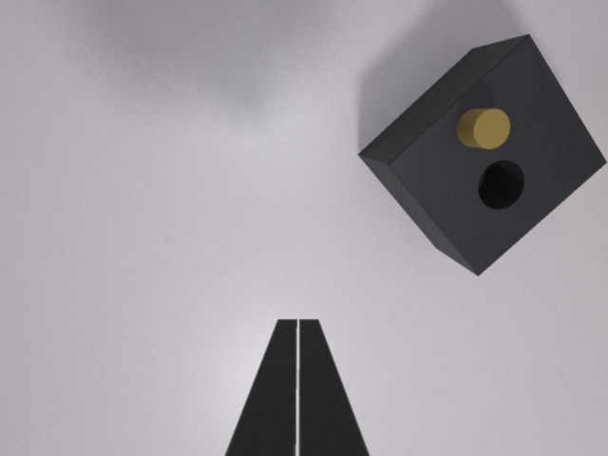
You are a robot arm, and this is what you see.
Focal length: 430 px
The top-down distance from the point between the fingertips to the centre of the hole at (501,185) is 9.0 cm.
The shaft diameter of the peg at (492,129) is 1.3 cm.
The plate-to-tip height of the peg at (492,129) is 1.1 cm.
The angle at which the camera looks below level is 72 deg.
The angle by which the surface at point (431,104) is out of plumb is 0 deg.
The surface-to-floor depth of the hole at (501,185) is 2.7 cm.
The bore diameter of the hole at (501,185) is 1.9 cm.
